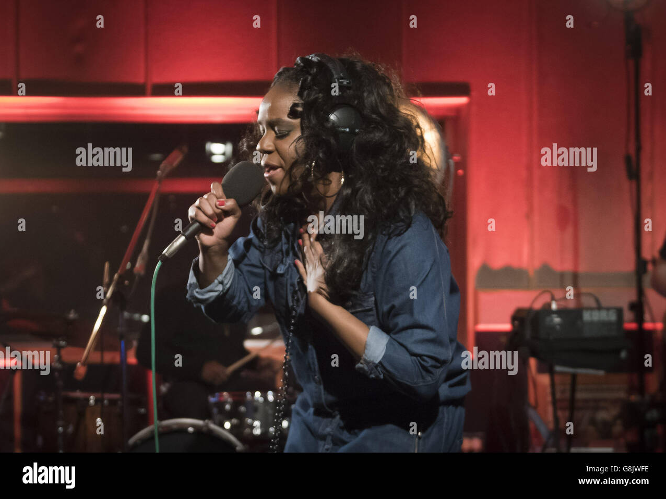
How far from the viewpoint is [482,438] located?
3.21m

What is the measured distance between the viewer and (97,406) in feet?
9.85

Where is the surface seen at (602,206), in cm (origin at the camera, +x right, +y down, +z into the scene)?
(150, -24, 325)

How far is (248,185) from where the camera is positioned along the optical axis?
4.34ft

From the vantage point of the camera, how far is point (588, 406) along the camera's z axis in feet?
10.5

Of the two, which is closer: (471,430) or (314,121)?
(314,121)

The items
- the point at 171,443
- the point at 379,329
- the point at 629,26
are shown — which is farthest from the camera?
the point at 629,26

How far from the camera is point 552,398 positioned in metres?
2.77

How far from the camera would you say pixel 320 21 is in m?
3.14

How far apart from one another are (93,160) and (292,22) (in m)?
1.45

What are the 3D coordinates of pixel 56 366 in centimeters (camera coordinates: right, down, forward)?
(-143, 61, 303)

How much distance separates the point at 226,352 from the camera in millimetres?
3012

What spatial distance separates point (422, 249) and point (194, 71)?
7.87 ft

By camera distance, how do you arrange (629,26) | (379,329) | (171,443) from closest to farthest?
1. (379,329)
2. (171,443)
3. (629,26)

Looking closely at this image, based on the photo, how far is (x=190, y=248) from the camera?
3148 millimetres

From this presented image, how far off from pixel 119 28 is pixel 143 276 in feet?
4.40

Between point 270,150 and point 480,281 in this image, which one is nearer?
point 270,150

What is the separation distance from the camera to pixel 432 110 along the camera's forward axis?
3269 mm

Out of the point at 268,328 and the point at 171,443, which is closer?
the point at 171,443

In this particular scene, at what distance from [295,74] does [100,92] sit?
7.15 feet

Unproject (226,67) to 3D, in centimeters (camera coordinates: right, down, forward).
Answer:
(-58, -99, 319)

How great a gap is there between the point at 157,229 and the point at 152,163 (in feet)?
1.73
